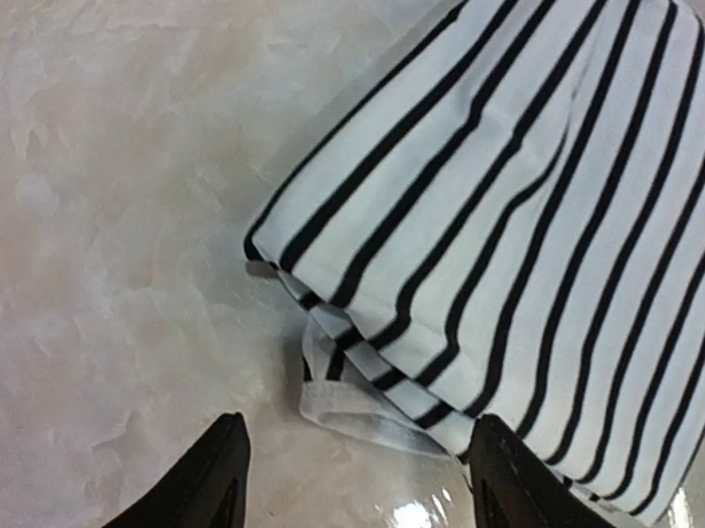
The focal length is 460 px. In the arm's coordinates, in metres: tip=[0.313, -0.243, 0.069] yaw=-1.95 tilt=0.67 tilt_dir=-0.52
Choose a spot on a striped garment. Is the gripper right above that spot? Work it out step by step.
Striped garment: pixel (517, 238)
Spot straight below the gripper: (340, 393)
Error right in the image: about 0.062 m
Error up in the image: about 0.054 m
Image right, in the arm's axes = (cos(yaw), sin(yaw)) = (cos(-1.95), sin(-1.95)) = (-0.370, -0.929)
Image up, in the arm's axes = (-sin(yaw), cos(yaw)) = (0.929, -0.370)
Move = error right * image right + error up * image up = 0.062 * (-0.370, -0.929) + 0.054 * (0.929, -0.370) = (0.027, -0.078) m
Goal = tip + move = (0.313, -0.243) + (0.027, -0.078) = (0.340, -0.321) m
Distance to move = sqrt(0.027^2 + (-0.078)^2) = 0.083 m
Lined up (within 0.02 m)? 0.083 >= 0.02, so no
